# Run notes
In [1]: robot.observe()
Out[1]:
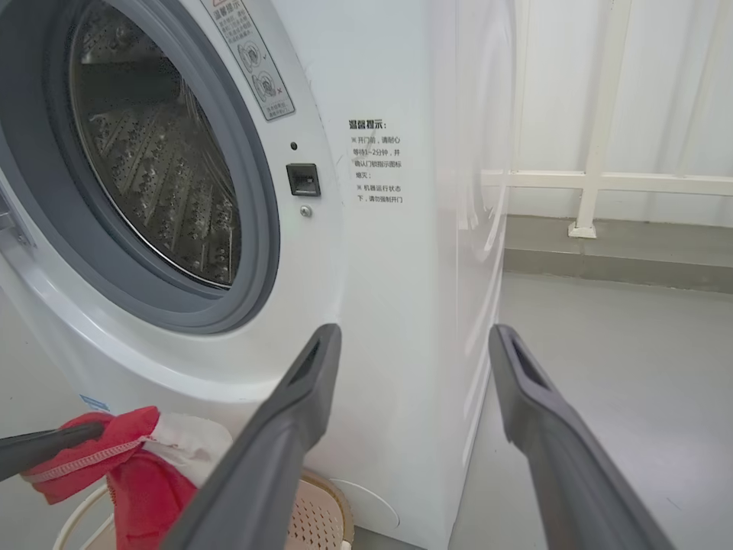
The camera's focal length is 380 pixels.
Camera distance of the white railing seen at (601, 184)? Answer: 1.019 metres
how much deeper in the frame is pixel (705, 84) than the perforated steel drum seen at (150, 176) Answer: 0.170 metres
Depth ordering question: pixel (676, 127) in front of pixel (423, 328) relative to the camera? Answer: no
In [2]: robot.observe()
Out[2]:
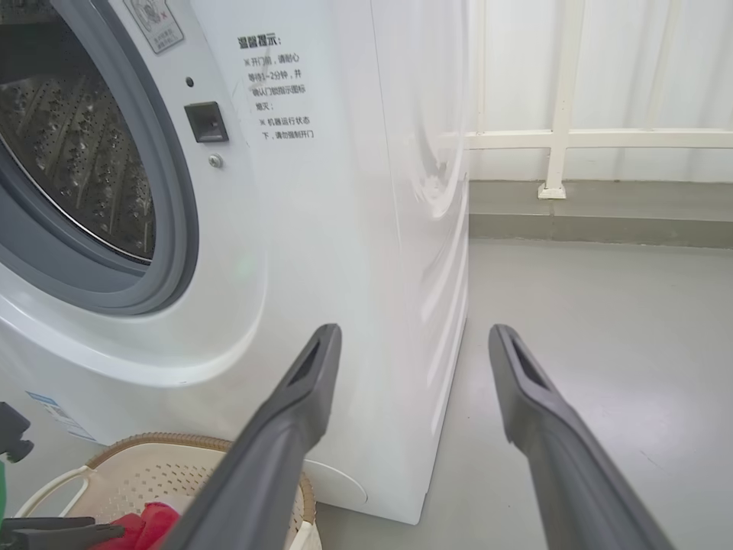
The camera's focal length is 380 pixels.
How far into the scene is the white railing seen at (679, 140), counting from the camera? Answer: 0.911 metres
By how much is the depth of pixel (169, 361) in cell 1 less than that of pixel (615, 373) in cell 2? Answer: 0.119 metres
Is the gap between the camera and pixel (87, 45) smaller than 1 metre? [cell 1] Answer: yes
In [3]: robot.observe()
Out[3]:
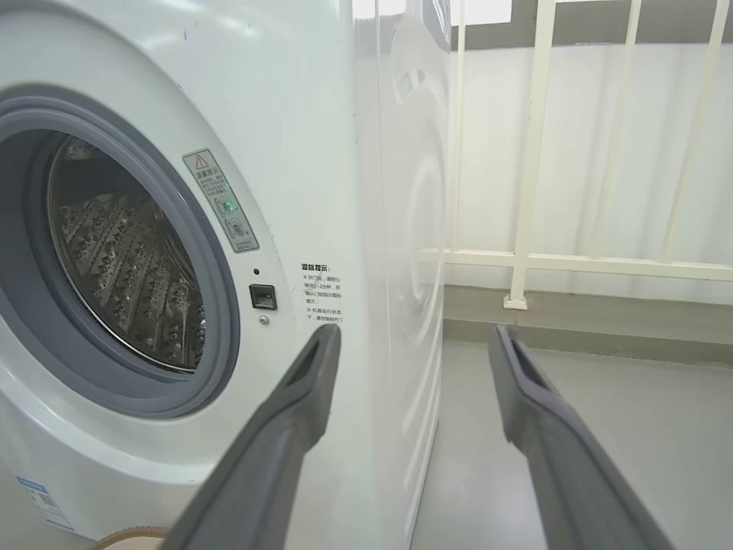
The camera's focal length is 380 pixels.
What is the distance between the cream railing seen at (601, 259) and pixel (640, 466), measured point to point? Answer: 0.655 metres
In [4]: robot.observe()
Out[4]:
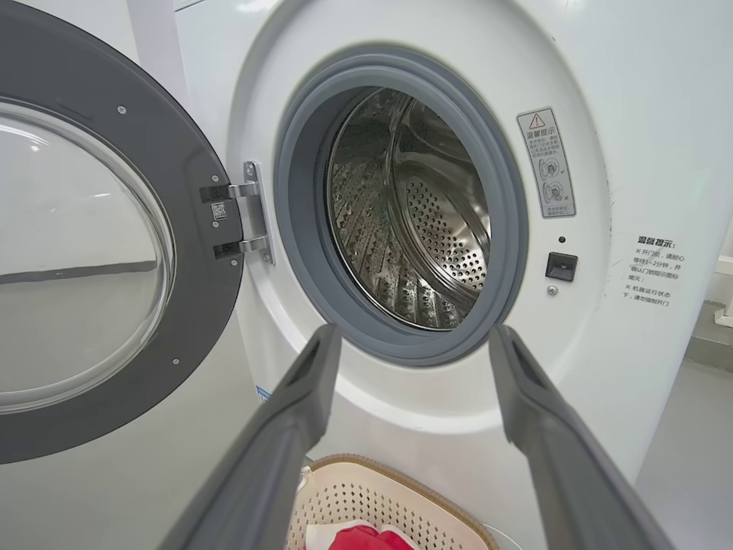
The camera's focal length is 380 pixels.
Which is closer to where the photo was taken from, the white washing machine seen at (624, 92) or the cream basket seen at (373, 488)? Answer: the white washing machine
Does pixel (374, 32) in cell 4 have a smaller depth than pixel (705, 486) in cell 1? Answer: yes
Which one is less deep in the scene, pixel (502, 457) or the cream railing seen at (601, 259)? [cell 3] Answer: pixel (502, 457)
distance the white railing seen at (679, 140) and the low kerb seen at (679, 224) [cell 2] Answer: 0.229 metres
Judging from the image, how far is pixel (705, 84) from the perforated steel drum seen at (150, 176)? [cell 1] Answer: 1.241 metres
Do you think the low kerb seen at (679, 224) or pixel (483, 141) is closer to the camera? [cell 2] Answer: the low kerb seen at (679, 224)
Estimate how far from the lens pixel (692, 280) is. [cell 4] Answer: 0.227 metres
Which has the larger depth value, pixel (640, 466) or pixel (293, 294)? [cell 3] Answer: pixel (640, 466)
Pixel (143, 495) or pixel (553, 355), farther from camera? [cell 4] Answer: pixel (143, 495)
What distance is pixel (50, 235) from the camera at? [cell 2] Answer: 0.456 metres
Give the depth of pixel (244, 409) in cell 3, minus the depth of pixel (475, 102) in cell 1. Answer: 0.103 metres
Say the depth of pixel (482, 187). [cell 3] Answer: 1.227 metres
